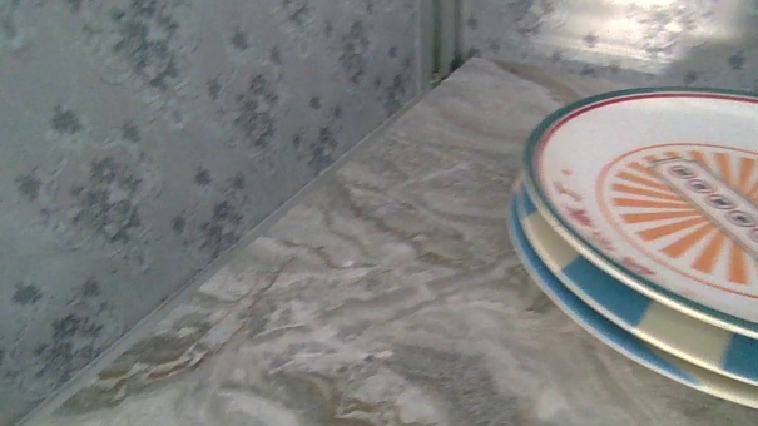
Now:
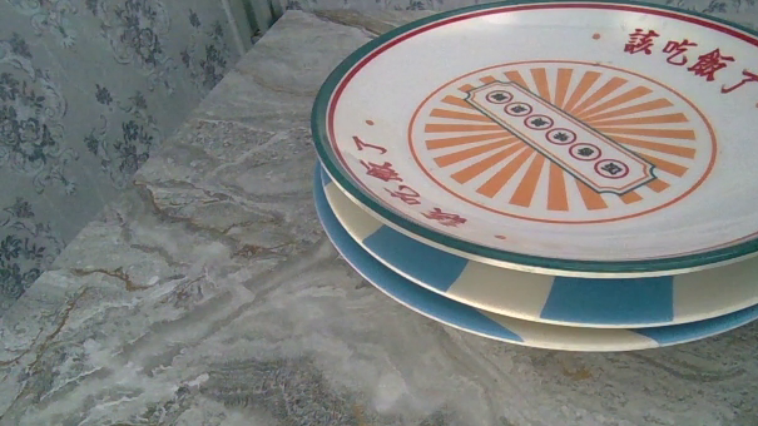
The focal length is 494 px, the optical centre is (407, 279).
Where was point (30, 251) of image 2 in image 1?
[233, 217]
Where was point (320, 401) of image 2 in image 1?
[488, 397]
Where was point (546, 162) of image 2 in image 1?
[727, 239]
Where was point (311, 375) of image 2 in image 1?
[481, 373]
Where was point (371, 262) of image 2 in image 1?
[560, 289]
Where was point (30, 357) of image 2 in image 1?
[247, 302]
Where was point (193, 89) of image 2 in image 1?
[376, 109]
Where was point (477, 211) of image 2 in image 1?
[662, 268]
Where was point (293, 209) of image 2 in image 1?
[472, 231]
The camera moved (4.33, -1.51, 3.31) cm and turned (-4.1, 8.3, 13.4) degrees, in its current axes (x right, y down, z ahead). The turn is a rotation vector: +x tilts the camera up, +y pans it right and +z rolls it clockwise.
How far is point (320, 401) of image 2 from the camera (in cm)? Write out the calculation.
Match in image 1: (488, 397)
Lens distortion: small
Corrected for the turn = (488, 397) rotated by (4.1, -8.3, -13.4) degrees = (436, 346)
Shift in x = 436 - 320 = 116 px
Pixels from centre = 436 - 407 = 29 px
Depth = (focal length * move right - pixels from centre * move ahead) / shift = (494 * 4.33 - 29 * 3.31) / 116 = (2139.02 - 95.99) / 116 = 2043.03 / 116 = 17.6 cm
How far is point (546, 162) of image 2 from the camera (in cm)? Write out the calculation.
Match in image 1: (727, 239)
Lens distortion: small
Corrected for the turn = (727, 239) rotated by (4.1, -8.3, -13.4) degrees = (617, 147)
Shift in x = 617 - 546 = 71 px
Pixels from centre = 617 - 407 = 210 px
Depth = (focal length * move right - pixels from centre * move ahead) / shift = (494 * 4.33 - 210 * 3.31) / 71 = (2139.02 - 695.1) / 71 = 1443.92 / 71 = 20.3 cm
